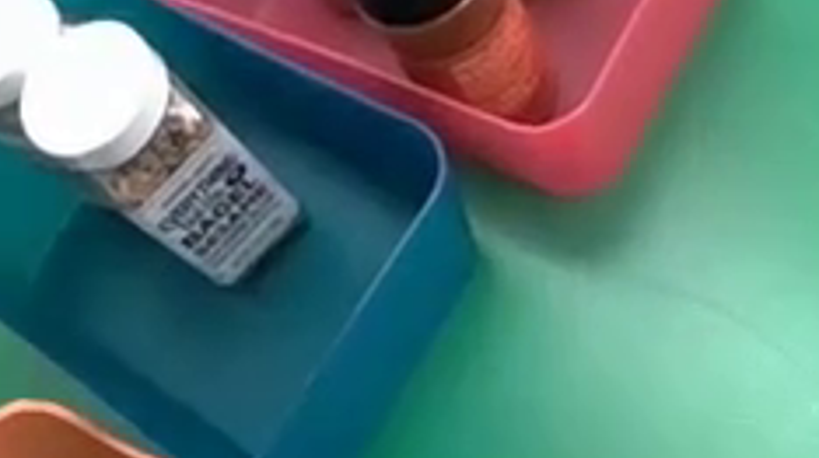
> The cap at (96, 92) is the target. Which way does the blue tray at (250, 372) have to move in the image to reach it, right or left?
Left
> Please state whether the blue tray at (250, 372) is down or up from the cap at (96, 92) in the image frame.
Down
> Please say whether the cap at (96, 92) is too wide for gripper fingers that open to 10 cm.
No
